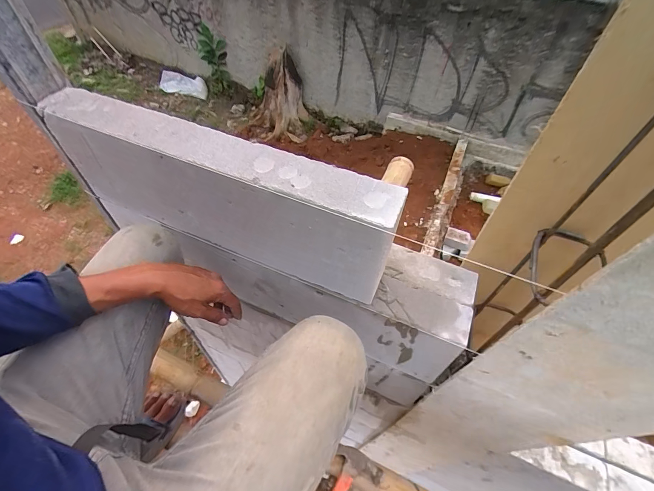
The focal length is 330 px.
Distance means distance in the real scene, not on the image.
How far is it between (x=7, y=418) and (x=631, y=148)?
651 mm

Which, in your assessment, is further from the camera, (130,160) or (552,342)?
(130,160)

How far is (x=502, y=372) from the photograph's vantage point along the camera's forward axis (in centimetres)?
46.2

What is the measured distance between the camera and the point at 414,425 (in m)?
0.861

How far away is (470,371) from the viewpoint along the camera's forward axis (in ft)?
1.643

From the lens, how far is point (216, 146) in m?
0.467

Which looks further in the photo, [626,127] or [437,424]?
[437,424]

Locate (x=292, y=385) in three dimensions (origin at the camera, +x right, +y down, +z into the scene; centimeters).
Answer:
(-4.0, 16.3, 38.0)

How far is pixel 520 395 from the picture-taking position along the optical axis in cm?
48.9

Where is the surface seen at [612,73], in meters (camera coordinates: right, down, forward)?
(0.290, -0.175, 0.332)

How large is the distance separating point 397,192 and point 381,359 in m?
0.399

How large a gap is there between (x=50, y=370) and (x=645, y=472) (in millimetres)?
1179

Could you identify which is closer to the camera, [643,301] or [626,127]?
[643,301]

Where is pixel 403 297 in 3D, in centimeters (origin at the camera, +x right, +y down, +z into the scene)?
(13.1, 8.9, 55.7)

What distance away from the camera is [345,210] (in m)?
0.399

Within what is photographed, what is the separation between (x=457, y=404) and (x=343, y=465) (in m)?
0.242

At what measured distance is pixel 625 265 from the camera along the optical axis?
9.60 inches

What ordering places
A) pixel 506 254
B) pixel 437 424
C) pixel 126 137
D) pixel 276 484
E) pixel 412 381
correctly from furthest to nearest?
pixel 437 424, pixel 412 381, pixel 506 254, pixel 126 137, pixel 276 484

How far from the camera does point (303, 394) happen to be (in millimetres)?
375

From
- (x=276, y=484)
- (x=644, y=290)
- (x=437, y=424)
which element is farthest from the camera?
(x=437, y=424)

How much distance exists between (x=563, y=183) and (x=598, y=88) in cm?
12.0

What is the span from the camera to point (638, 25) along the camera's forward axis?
0.297 metres

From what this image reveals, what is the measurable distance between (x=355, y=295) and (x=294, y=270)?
11.1cm
